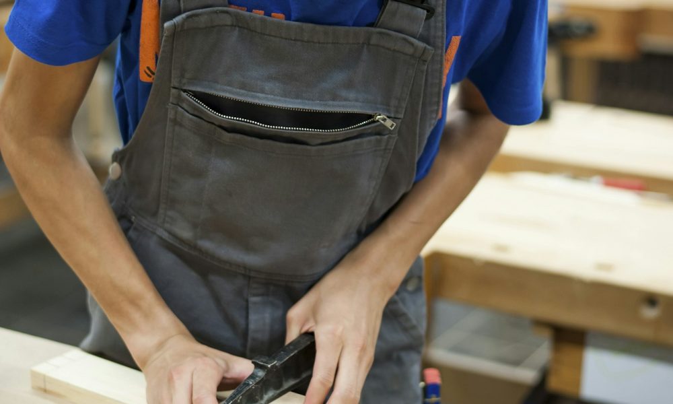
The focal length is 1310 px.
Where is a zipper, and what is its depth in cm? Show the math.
Position in the image: (256, 122)
Edges: (183, 90), (395, 124)
Span in the image = √((395 - 183)² + (124 - 90)²) = 215 px
Real span ≈ 21.5 cm
Depth = focal length · real span / span in the image = 1310 · 21.5 / 215 = 131.0 cm
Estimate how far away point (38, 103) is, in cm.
125.7
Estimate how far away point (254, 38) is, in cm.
125.4
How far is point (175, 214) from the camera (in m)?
1.362
